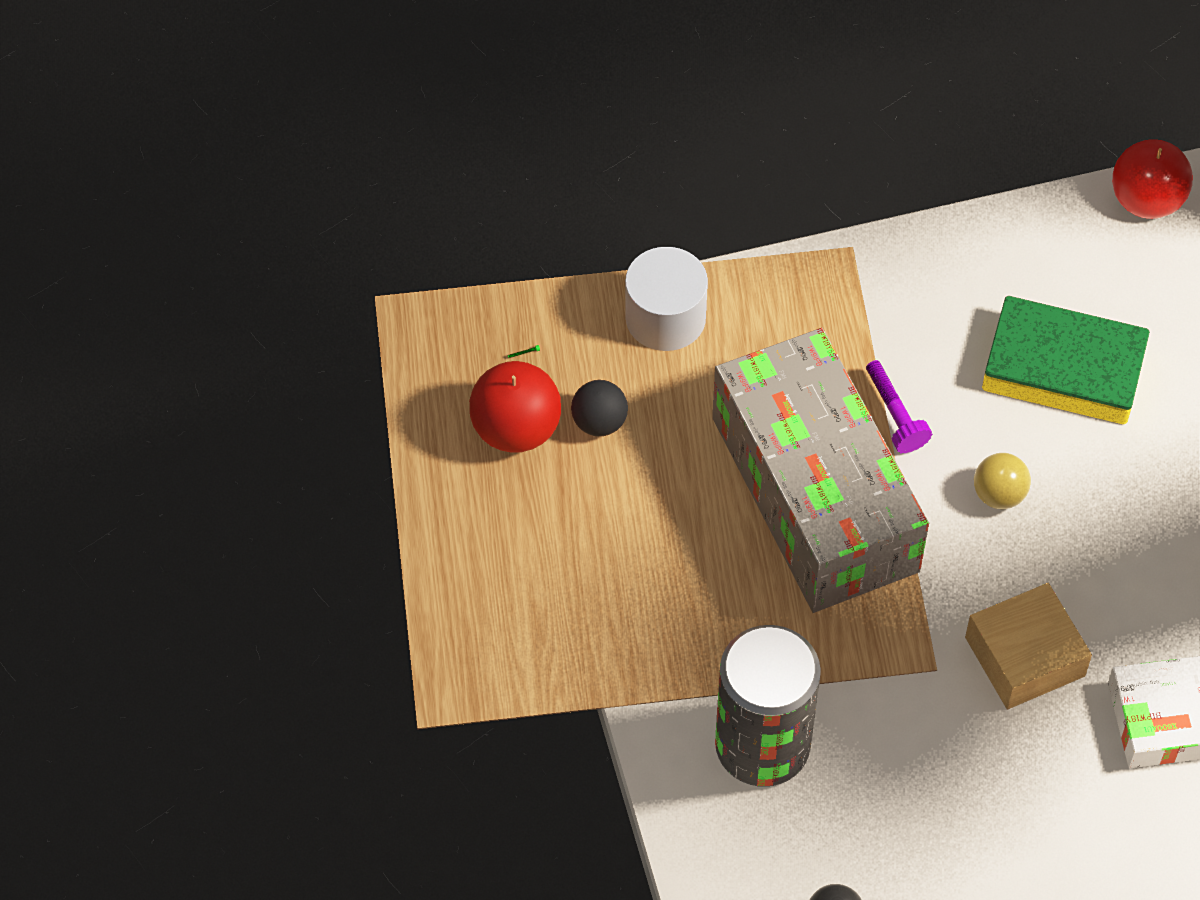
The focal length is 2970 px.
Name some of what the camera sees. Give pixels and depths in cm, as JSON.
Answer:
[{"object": "can", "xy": [766, 705], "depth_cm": 193.2}, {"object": "sponge", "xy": [1066, 359], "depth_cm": 217.7}]

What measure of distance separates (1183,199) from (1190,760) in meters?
0.452

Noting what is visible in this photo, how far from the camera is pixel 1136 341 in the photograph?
2185 mm

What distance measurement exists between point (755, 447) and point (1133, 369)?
298 millimetres

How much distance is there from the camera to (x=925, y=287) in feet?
7.358

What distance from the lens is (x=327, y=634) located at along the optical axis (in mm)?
3130

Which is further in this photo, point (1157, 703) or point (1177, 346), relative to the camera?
point (1177, 346)

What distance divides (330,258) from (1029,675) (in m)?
1.510

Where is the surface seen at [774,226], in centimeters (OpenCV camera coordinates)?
(20.0, -25.6, 339.2)

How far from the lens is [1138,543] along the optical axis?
6.989 feet

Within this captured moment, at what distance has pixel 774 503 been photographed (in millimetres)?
2095

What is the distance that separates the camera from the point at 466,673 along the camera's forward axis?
207.8cm

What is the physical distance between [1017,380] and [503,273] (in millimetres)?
1271

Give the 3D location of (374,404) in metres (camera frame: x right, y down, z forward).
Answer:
(-0.249, -0.050, 3.274)

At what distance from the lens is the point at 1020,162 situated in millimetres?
3436

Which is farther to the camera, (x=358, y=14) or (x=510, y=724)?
(x=358, y=14)

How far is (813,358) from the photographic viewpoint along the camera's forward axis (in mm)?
2122

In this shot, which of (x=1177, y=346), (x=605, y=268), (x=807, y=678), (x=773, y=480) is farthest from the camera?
(x=605, y=268)
